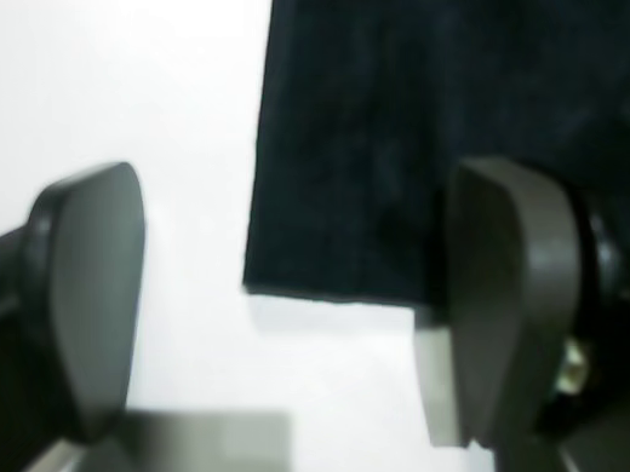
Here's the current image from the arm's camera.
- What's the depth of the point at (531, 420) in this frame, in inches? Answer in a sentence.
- From the viewpoint of this photo, the point at (531, 420) is 3.3 inches away.
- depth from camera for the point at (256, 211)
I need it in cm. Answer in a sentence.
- Seen from the camera, the point at (256, 211) lies at a depth of 12.7 centimetres.
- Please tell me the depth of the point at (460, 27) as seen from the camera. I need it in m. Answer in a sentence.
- The estimated depth of the point at (460, 27) from the camera is 0.134 metres.
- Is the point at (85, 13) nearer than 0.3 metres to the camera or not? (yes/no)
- yes
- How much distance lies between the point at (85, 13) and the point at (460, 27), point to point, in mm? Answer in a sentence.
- Going straight from the point at (85, 13) to the point at (460, 27) covers 77 millimetres.
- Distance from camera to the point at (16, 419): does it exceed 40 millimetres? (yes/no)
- yes
